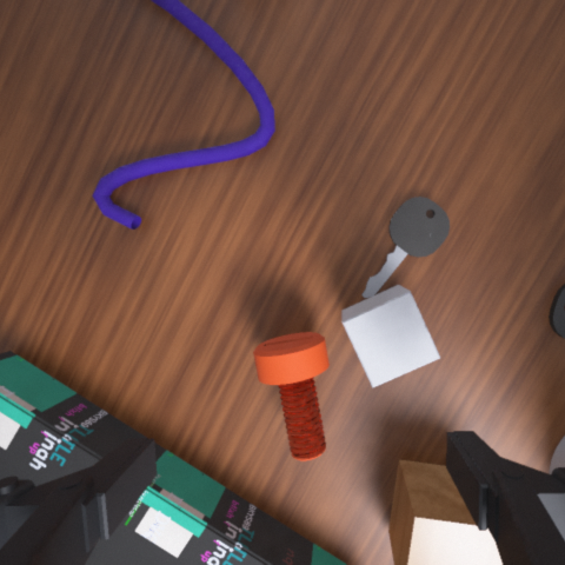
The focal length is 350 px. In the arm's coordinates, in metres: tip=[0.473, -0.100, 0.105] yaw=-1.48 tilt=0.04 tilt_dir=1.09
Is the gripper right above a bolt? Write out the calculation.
Bolt: pixel (299, 394)
Going straight down, the gripper lands at: (312, 395)
Error right in the image ≈ -0.005 m
Error up in the image ≈ 0.001 m
Image right, in the arm's axes = (cos(yaw), sin(yaw)) = (cos(-1.48), sin(-1.48)) = (0.091, -0.996)
Image up, in the arm's axes = (-sin(yaw), cos(yaw)) = (0.996, 0.091)
Move = error right · image right + error up · image up = -0.005 · (0.091, -0.996) + 0.001 · (0.996, 0.091) = (0.001, 0.005) m
Goal = tip + move = (0.473, -0.100) + (0.001, 0.005) = (0.474, -0.095) m
Length of the move = √(0.001² + 0.005²) = 0.005 m
Lined up (within 0.02 m)? 0.005 < 0.02, so yes
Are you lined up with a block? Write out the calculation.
Block: pixel (389, 334)
Going straight down, the gripper lands at: (312, 395)
Error right in the image ≈ 0.031 m
Error up in the image ≈ 0.027 m
Image right, in the arm's axes = (cos(yaw), sin(yaw)) = (cos(-1.48), sin(-1.48)) = (0.091, -0.996)
Image up, in the arm's axes = (-sin(yaw), cos(yaw)) = (0.996, 0.091)
Move = error right · image right + error up · image up = 0.031 · (0.091, -0.996) + 0.027 · (0.996, 0.091) = (0.030, -0.028) m
Goal = tip + move = (0.473, -0.100) + (0.030, -0.028) = (0.503, -0.128) m
Length of the move = √(0.030² + (-0.028)²) = 0.041 m
Lined up (within 0.02 m)? 0.041 ≥ 0.02, so no
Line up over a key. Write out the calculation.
Key: pixel (411, 237)
Going straight down, the gripper lands at: (312, 395)
Error right in the image ≈ 0.045 m
Error up in the image ≈ 0.065 m
Image right, in the arm's axes = (cos(yaw), sin(yaw)) = (cos(-1.48), sin(-1.48)) = (0.091, -0.996)
Image up, in the arm's axes = (-sin(yaw), cos(yaw)) = (0.996, 0.091)
Move = error right · image right + error up · image up = 0.045 · (0.091, -0.996) + 0.065 · (0.996, 0.091) = (0.069, -0.039) m
Goal = tip + move = (0.473, -0.100) + (0.069, -0.039) = (0.542, -0.139) m
Length of the move = √(0.069² + (-0.039)²) = 0.079 m
Lined up before moving (within 0.02 m)? 0.079 ≥ 0.02, so no
